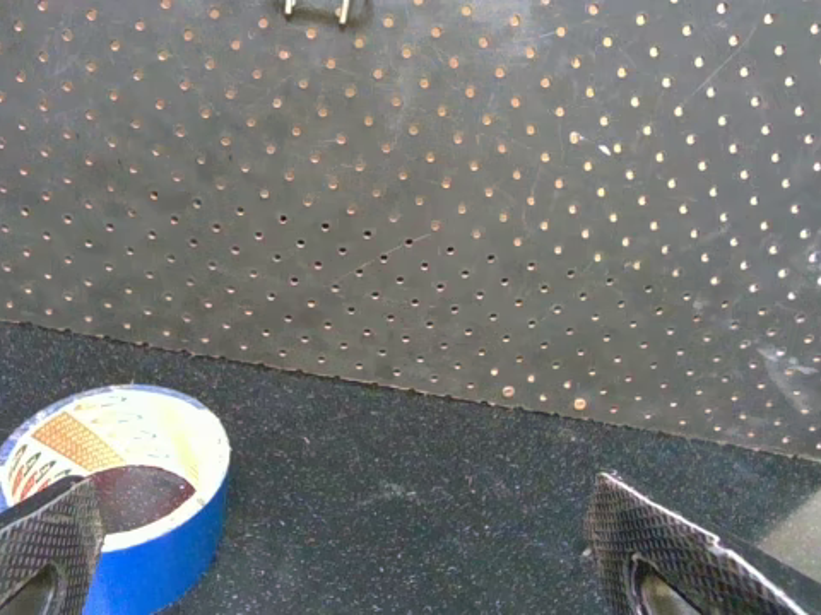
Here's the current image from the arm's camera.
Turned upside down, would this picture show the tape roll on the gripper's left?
No.
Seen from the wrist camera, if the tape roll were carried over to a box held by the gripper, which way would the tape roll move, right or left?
Right.
